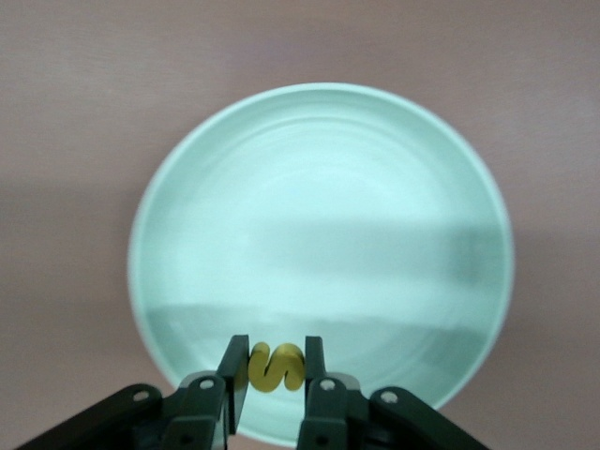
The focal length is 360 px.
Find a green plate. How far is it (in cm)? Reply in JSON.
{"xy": [323, 253], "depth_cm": 20.7}
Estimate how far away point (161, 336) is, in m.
0.196
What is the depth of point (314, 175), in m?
0.198
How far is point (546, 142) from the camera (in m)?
0.204
